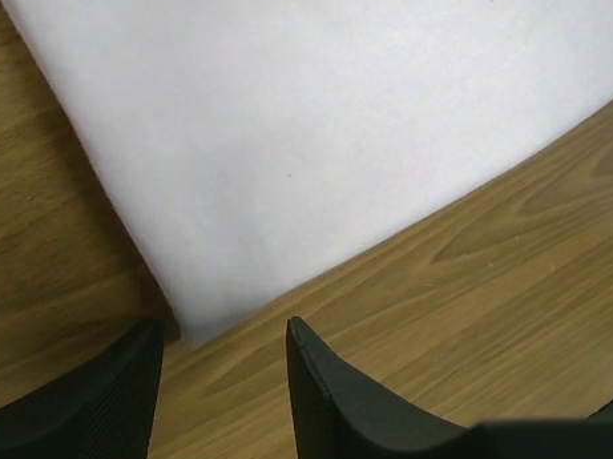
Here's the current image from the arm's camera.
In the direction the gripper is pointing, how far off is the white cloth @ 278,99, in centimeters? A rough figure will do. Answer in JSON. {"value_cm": 4}
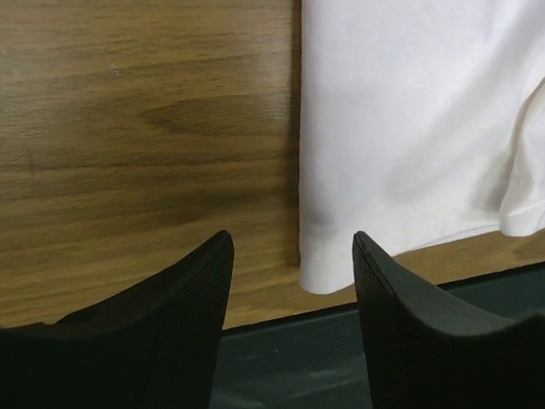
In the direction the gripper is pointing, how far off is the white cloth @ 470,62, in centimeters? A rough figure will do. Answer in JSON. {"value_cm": 6}
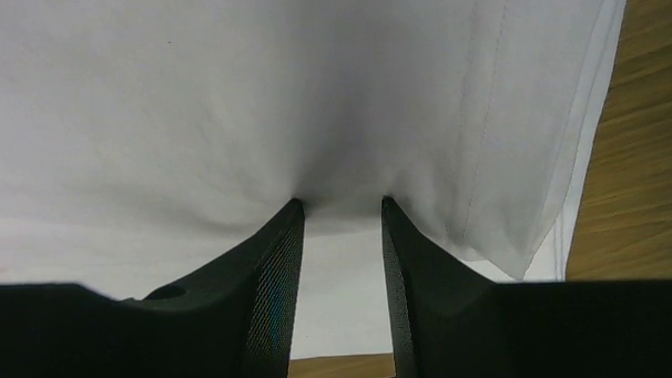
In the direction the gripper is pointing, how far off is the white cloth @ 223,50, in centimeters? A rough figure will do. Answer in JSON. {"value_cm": 1}
